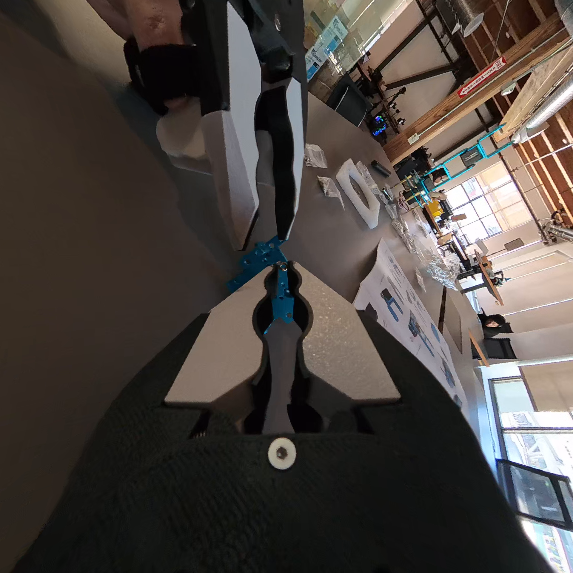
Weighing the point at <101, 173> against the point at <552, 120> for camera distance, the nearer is the point at <101, 173>.
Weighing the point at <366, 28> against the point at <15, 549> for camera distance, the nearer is the point at <15, 549>.
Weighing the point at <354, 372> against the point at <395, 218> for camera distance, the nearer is the point at <354, 372>.
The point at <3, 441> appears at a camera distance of 8 centimetres.
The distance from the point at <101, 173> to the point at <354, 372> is 16 centimetres.
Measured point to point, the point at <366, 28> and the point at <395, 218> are 405 centimetres apart.
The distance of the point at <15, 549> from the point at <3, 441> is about 3 centimetres.
